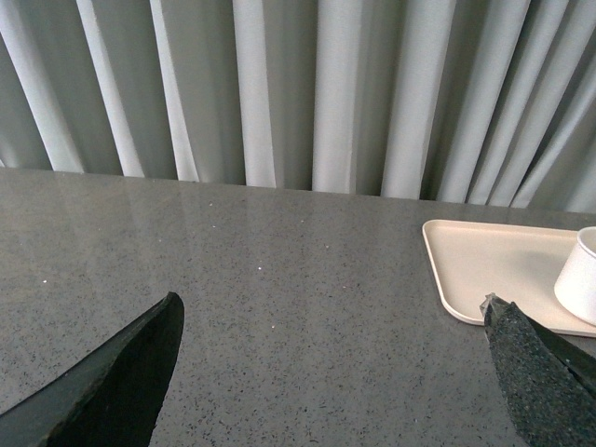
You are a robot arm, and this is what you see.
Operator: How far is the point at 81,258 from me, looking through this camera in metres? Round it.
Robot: 0.51
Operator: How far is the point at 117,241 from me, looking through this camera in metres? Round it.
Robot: 0.55
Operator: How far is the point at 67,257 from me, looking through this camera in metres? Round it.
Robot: 0.51
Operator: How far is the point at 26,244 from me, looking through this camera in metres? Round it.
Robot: 0.54
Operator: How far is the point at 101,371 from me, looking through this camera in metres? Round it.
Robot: 0.07
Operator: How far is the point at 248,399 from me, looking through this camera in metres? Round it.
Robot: 0.33
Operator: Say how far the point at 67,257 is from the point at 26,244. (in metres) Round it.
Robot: 0.08
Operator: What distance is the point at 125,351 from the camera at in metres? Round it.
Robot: 0.07
